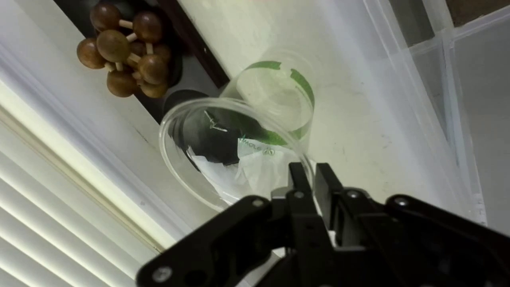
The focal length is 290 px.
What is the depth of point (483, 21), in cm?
113.6
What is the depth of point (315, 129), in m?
0.263
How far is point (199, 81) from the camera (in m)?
0.266
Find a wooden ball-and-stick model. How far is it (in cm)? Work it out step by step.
Location: (110, 51)
Edges: (117, 95), (131, 22)
Size in pixels = √((131 - 117)² + (95 - 22)²) = 74 px
Actual size ≈ 6.0 cm
Depth = focal length × actual size / size in pixels = 290 × 6.0 / 74 = 23.5 cm
